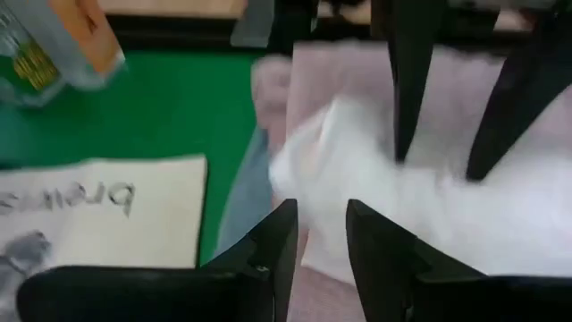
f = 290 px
Please tell me the depth of the spot at (x=486, y=212) as seen from the camera.

137 mm

Please tell me the depth of the spot at (x=214, y=80) as seen from the camera.

363 mm

Please tell me the depth of the spot at (x=551, y=157) as seen from the camera.

150 mm

Please tell me the depth of the spot at (x=502, y=131) as seen from the camera.

125 mm

Please tell me the depth of the spot at (x=232, y=114) as seen from the camera.

328 mm

